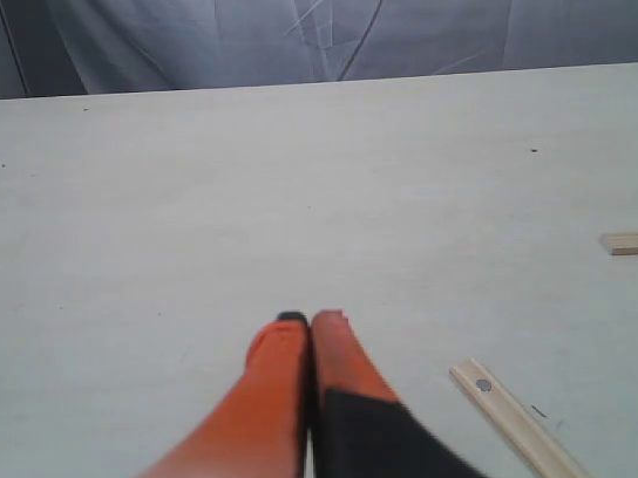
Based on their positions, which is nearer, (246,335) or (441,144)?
(246,335)

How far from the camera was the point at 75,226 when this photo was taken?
45.3cm

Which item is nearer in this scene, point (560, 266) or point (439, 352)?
point (439, 352)

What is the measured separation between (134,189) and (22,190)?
0.315ft

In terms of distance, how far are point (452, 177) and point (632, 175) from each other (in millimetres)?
153

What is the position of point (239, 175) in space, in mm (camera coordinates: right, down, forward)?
(-71, -57, 511)

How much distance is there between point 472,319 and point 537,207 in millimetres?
146

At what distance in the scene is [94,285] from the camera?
1.308 feet

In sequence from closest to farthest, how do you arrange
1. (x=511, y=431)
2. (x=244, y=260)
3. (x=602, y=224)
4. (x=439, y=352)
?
(x=511, y=431) → (x=439, y=352) → (x=244, y=260) → (x=602, y=224)

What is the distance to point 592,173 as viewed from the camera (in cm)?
50.6

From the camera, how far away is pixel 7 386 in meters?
0.333

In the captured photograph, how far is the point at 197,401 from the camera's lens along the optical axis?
323 mm

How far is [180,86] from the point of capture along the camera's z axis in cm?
88.0

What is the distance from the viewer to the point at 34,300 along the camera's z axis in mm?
388

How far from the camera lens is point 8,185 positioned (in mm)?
501

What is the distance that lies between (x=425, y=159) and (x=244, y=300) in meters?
0.236

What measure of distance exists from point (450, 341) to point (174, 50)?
656mm

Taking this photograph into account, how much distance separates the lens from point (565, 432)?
12.07 inches

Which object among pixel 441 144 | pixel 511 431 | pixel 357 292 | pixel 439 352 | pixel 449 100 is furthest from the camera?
pixel 449 100

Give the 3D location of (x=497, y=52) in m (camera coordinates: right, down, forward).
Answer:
(0.252, -0.264, 0.808)

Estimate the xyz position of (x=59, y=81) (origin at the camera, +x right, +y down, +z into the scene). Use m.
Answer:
(-0.439, -0.267, 0.958)

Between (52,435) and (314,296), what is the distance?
170mm
